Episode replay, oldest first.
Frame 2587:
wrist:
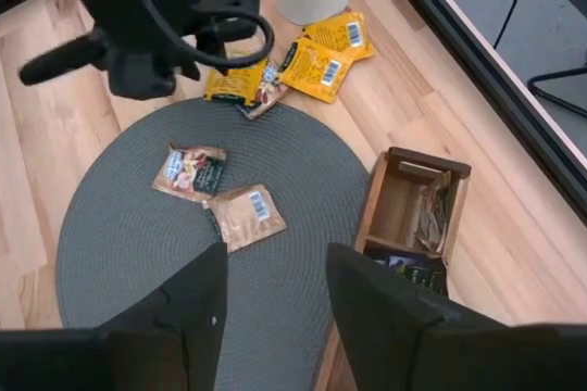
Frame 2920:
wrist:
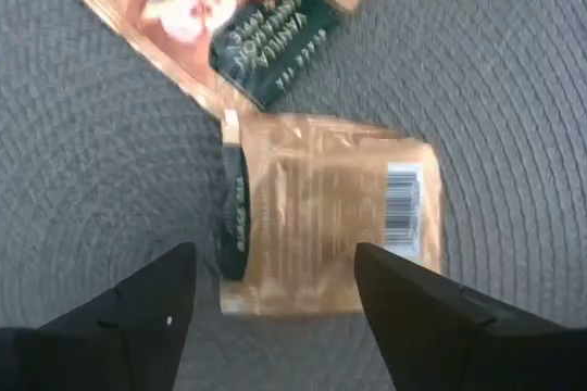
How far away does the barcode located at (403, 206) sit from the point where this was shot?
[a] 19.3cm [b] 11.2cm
b
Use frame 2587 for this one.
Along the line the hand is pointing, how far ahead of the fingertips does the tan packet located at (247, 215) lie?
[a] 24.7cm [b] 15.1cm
a
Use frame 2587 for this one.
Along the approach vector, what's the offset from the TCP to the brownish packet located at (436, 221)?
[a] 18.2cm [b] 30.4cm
a
